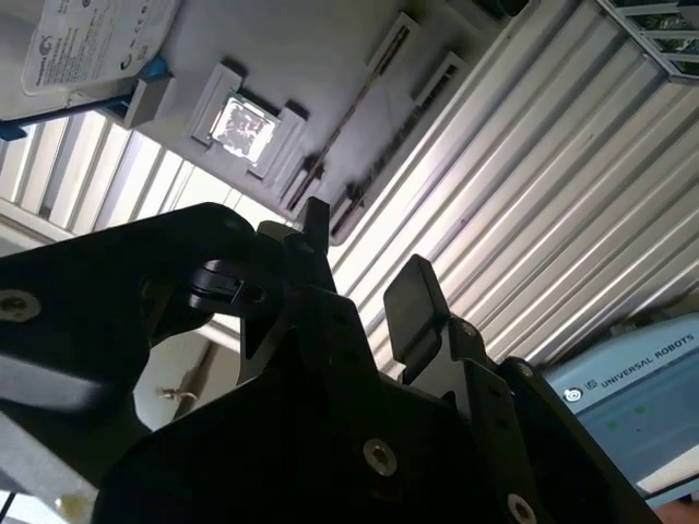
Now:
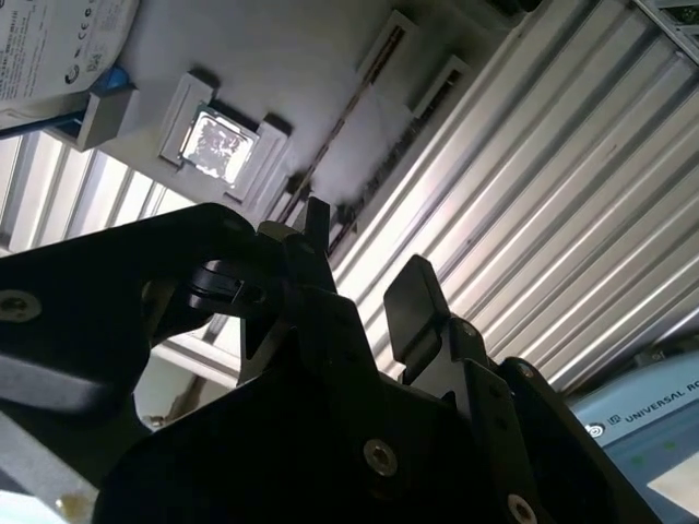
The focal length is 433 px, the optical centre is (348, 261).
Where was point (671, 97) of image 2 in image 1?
[639, 93]
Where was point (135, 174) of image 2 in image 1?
[167, 153]
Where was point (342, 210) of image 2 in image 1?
[351, 188]
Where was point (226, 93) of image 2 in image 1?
[252, 82]
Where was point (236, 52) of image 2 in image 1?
[262, 46]
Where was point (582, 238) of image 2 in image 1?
[564, 218]
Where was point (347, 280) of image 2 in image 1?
[355, 250]
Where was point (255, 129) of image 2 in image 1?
[276, 114]
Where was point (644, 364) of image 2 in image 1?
[618, 333]
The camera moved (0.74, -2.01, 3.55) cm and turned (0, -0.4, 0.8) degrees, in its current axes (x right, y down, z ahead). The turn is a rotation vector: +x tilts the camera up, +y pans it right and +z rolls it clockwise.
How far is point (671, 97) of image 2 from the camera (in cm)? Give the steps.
Match in image 1: (639, 93)
Lens distortion: small
Corrected for the turn = (639, 93) rotated by (0, 0.4, -0.8) degrees = (641, 88)
Disparity in x = 641 - 671 = -30 px
Pixels from centre = 641 - 348 = 293 px
Depth = (focal length * move right - pixels from centre * move ahead) / disparity = (433 * 0.74 - 293 * 3.55) / (-30) = (320.42 - 1040.15) / (-30) = -719.73 / (-30) = 24.0 cm
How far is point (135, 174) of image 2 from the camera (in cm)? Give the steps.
Match in image 1: (167, 153)
Lens distortion: small
Corrected for the turn = (167, 153) rotated by (0, 0.4, -0.8) degrees = (169, 156)
Disparity in x = 169 - 135 = 34 px
Pixels from centre = 169 - 348 = -179 px
Depth = (focal length * move right - pixels from centre * move ahead) / disparity = (433 * 0.74 - (-179) * 3.55) / 34 = (320.42 - (-635.45)) / 34 = 955.87 / 34 = 28.1 cm
